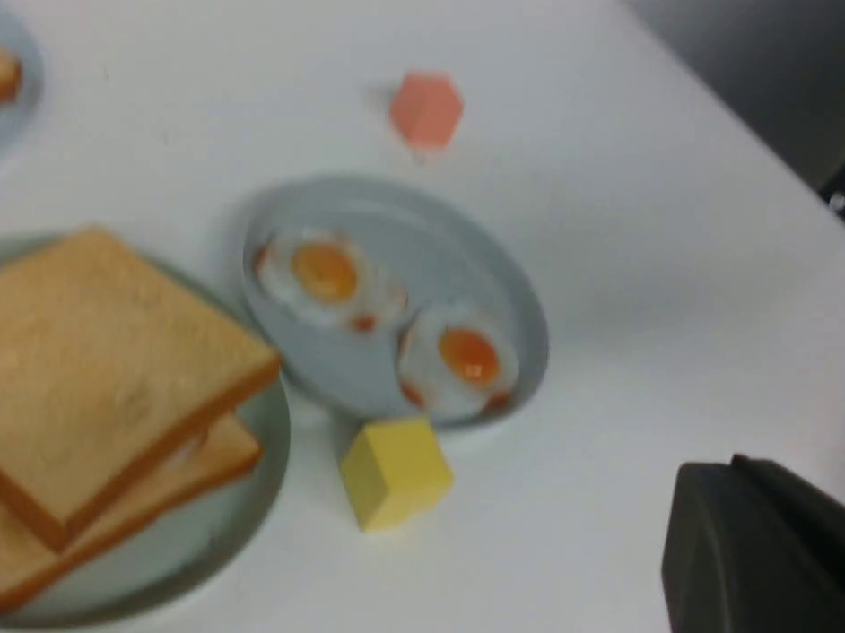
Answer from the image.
Query: To pick up the yellow cube, how wide is it across? (in cm)
Result: 4.7 cm.
